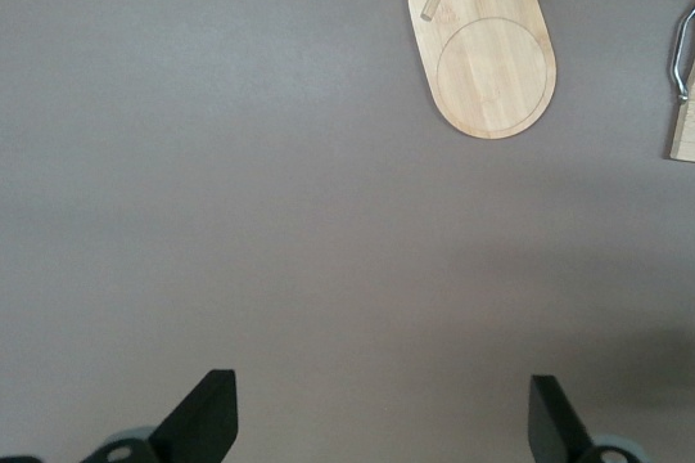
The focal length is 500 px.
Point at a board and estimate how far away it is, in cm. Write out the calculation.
Pixel: (486, 53)
Endpoints: (420, 51), (542, 16)
Apparent span = sqrt((542 - 420)^2 + (51 - 16)^2) = 127 px
True span ≈ 13.5 cm
Depth = focal length * true span / apparent span = 500 * 13.5 / 127 = 53.1 cm
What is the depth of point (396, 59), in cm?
54.6
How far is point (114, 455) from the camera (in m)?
0.106
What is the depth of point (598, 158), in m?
0.564
